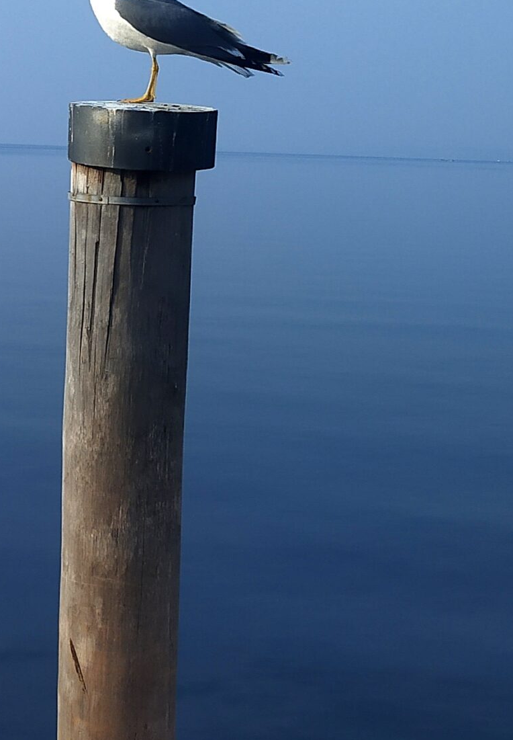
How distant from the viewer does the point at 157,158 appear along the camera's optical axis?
4.64m

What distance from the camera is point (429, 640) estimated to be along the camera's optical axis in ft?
37.5

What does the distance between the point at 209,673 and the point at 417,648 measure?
180 centimetres

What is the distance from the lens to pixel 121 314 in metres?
4.81

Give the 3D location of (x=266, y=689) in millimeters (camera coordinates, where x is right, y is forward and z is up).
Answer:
(87, 10558, -2514)

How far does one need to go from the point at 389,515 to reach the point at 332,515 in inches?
26.3

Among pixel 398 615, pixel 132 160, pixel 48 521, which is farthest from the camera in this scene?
pixel 48 521

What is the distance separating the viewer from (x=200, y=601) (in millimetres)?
12427

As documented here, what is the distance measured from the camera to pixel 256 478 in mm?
16443

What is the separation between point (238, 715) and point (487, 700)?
1.99m

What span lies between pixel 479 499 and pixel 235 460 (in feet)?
11.2

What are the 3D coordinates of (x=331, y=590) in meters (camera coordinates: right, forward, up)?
(0.72, 12.54, -2.08)

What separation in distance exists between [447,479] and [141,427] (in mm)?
12015

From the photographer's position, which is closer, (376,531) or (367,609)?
(367,609)

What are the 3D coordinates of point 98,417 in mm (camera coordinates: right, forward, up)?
(-596, 4912, -175)

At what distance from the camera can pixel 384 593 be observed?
12474mm

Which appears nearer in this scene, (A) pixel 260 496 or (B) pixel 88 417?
(B) pixel 88 417

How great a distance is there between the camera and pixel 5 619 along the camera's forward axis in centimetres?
1159

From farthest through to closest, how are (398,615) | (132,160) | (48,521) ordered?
(48,521) → (398,615) → (132,160)

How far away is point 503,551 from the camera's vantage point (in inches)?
545

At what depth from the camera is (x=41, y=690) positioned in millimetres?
10342

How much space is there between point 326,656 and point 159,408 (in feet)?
21.7
